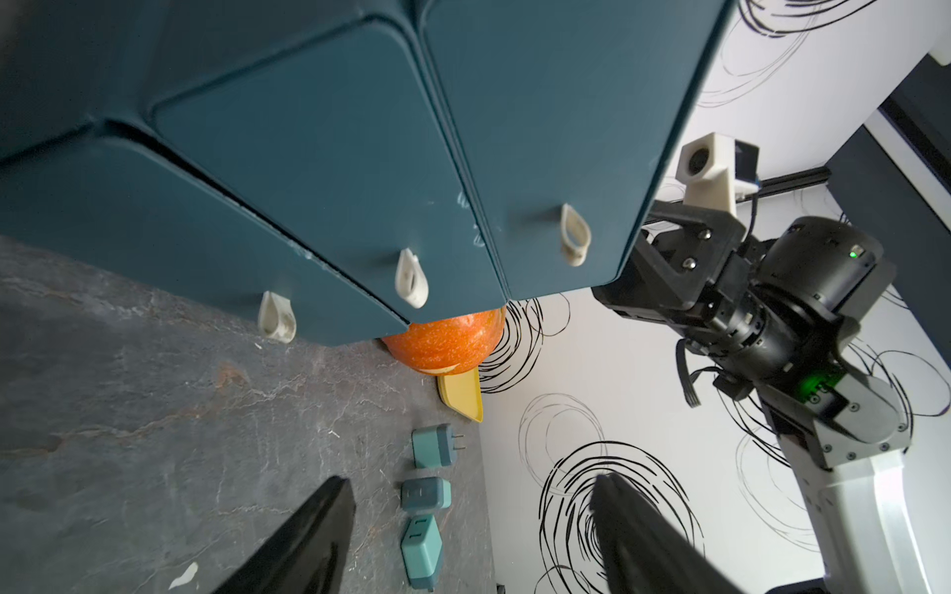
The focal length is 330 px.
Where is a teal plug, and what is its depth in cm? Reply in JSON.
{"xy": [421, 545], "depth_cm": 31.5}
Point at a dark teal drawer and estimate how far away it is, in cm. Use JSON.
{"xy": [569, 81], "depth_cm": 8.4}
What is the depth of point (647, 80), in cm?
8.9
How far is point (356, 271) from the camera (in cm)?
16.1
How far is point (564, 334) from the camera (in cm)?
84.1
